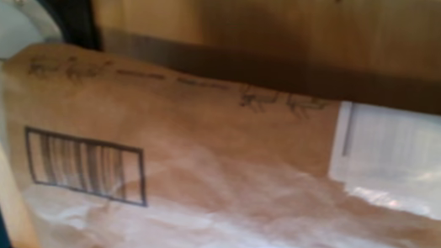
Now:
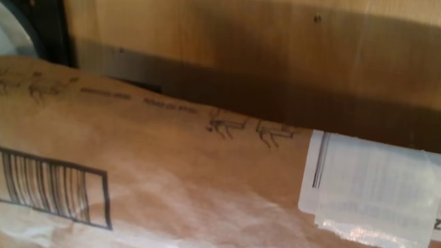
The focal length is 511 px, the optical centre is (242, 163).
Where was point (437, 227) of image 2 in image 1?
out of view
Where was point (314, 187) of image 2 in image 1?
[344, 155]
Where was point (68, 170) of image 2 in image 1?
[105, 149]
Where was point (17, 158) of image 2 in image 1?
[55, 140]
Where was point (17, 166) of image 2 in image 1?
[55, 148]
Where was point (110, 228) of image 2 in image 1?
[145, 205]
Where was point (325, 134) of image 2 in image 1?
[353, 104]
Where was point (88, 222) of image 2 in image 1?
[124, 200]
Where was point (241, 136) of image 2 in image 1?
[273, 109]
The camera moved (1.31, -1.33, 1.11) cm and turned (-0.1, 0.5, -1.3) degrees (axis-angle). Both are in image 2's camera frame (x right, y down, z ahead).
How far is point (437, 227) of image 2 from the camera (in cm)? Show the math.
Same point in image 1: out of view, so can't triangulate
Depth ~ 21.6 cm
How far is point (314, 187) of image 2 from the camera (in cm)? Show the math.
Same point in image 1: (344, 155)
Lens distortion: small
Corrected for the turn = (344, 155) rotated by (0.1, -0.5, 1.3) degrees = (340, 156)
Parallax in y = 156 - 187 = -31 px
Pixels from centre = 156 - 163 = -7 px
Depth = (focal length * move down - pixels from centre * move ahead) / parallax = (511 * (-1.33) - (-7) * 1.11) / (-31) = (-679.63 - (-7.77)) / (-31) = -671.86 / (-31) = 21.7 cm
